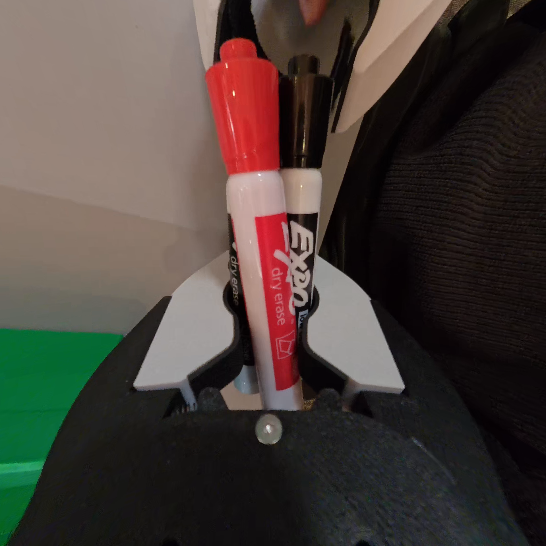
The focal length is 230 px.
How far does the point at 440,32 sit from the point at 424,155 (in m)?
0.147

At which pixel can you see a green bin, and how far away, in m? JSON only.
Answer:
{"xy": [44, 384], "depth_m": 0.109}

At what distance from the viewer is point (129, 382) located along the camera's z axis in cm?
6.3

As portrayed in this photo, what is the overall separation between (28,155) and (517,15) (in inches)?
17.00

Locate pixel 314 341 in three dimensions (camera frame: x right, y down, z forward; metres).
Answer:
(0.014, 0.023, 0.075)

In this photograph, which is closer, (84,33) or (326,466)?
(326,466)

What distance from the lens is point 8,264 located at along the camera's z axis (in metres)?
0.140

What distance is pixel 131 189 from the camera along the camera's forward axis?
149mm

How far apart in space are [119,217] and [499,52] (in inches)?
13.28

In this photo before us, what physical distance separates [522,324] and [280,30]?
0.286m

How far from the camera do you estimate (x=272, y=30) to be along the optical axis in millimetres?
146

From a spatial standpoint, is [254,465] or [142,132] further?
[142,132]

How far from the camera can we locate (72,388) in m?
0.111

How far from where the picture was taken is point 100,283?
15.9cm

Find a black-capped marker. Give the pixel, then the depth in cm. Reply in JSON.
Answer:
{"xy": [304, 118], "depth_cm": 6.6}

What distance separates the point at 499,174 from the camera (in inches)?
7.23

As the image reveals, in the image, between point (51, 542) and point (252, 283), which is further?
point (252, 283)

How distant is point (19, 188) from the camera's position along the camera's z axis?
0.132 meters

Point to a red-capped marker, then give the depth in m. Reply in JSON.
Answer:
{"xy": [245, 118], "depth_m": 0.057}

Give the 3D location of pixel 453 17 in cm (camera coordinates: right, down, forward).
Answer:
(19.1, -27.1, 24.3)
